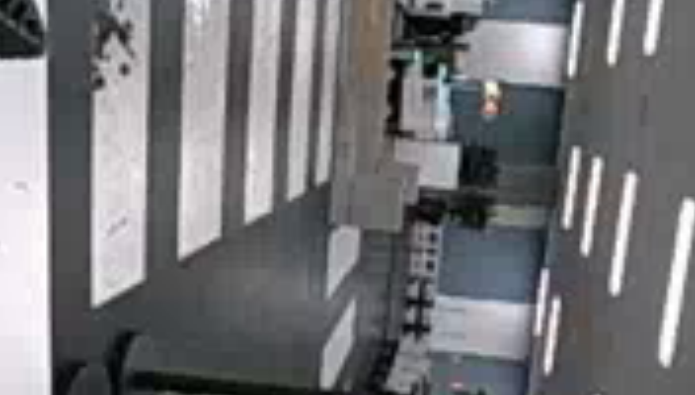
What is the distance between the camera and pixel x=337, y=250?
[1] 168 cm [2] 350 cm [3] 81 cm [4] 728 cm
[4]

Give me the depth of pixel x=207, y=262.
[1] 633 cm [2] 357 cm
[2]

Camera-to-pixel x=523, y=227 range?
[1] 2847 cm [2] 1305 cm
[2]

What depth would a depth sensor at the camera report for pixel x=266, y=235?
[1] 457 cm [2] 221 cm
[1]

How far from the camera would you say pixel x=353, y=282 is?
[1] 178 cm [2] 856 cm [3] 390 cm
[2]

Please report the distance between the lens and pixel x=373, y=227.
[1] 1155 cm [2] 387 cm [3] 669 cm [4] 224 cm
[3]

